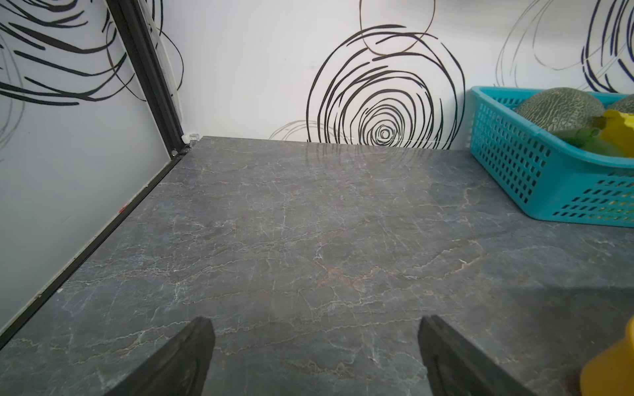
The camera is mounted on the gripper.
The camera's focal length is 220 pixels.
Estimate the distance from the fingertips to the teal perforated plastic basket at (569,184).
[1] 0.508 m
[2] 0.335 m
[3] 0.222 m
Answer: 2
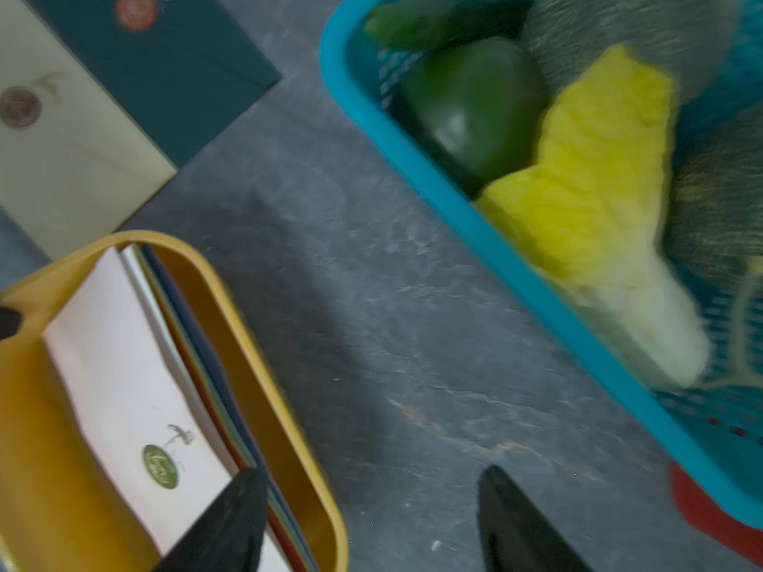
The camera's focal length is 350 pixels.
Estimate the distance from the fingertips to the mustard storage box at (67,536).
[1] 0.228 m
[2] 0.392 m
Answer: 1
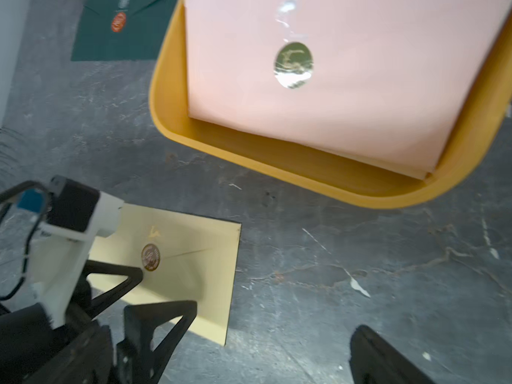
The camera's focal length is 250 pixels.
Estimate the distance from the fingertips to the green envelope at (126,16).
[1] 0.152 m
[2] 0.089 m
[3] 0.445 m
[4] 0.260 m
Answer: 3
